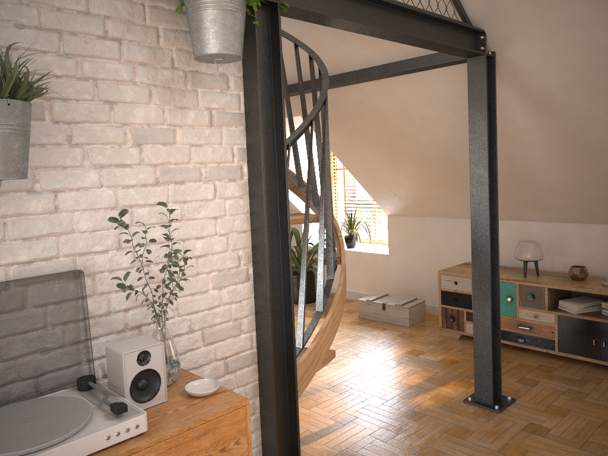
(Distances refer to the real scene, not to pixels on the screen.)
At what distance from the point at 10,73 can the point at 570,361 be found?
448cm

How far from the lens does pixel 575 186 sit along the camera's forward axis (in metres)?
4.27

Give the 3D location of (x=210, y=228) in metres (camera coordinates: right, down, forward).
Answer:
(-0.37, 0.09, 2.06)

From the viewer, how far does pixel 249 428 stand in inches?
64.3

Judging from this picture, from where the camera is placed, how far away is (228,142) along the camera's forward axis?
2115 millimetres

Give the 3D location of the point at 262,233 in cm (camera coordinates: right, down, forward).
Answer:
(-17, 11, 215)

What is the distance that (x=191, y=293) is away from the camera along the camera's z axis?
2.01 meters

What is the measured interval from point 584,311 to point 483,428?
159cm

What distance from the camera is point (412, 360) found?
14.7 ft

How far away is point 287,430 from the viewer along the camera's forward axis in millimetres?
2314

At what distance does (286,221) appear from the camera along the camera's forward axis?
7.31 feet

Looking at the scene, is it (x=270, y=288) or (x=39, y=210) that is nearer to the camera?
(x=39, y=210)

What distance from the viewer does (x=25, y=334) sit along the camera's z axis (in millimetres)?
1583

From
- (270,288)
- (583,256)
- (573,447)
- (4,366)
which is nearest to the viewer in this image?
(4,366)

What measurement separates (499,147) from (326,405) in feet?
7.96

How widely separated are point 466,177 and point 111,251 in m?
3.74

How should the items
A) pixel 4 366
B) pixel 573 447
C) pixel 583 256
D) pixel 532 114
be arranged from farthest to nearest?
1. pixel 583 256
2. pixel 532 114
3. pixel 573 447
4. pixel 4 366

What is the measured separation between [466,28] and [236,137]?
6.23 ft

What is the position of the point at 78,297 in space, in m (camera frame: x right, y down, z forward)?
(-0.73, 0.30, 1.70)

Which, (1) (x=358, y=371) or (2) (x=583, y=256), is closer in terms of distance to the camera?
(1) (x=358, y=371)

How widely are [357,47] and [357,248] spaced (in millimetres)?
3294

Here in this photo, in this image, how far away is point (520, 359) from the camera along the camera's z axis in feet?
14.4

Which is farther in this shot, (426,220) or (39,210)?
(426,220)
